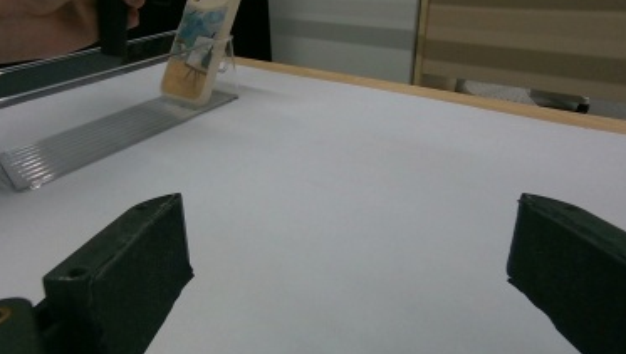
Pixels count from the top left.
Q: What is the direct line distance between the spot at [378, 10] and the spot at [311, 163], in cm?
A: ~134.2 centimeters
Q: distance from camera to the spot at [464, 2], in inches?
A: Roughly 51.2 inches from the viewpoint.
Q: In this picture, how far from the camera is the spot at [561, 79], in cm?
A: I'd estimate 124.7 centimeters.
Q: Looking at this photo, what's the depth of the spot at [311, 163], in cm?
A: 31.5 centimeters, roughly.
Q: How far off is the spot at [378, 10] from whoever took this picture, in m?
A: Estimated at 1.460 meters.
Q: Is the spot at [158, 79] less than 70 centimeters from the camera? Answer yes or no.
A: Yes.
